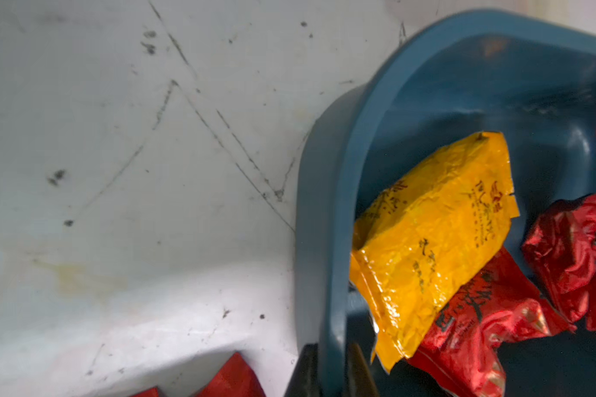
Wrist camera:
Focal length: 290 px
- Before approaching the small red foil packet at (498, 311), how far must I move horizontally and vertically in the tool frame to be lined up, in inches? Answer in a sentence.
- The alignment correction needed for the small red foil packet at (498, 311) in the gripper's own frame is 3.2 inches right and 0.9 inches down.
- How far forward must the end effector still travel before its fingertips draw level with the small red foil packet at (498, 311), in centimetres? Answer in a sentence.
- Along where the gripper points, the separation between its tips and the small red foil packet at (498, 311) is 4.0 centimetres.
